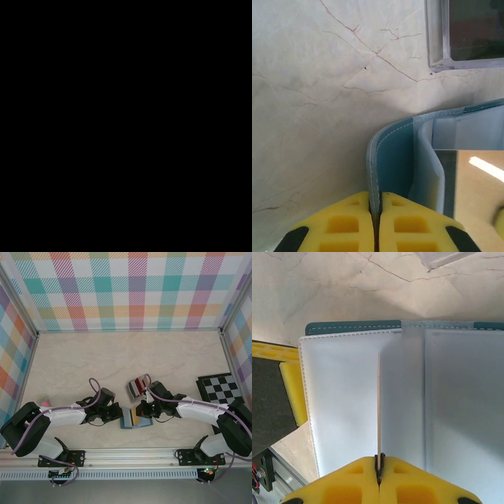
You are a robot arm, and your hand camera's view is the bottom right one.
Query: what is distance of the card holder @ (491, 428) to the camera
Result: About 105 mm.
Query: what is distance of point (313, 469) to the camera
Result: About 248 mm.
Query: what is distance of point (370, 426) to the camera
Result: About 125 mm.
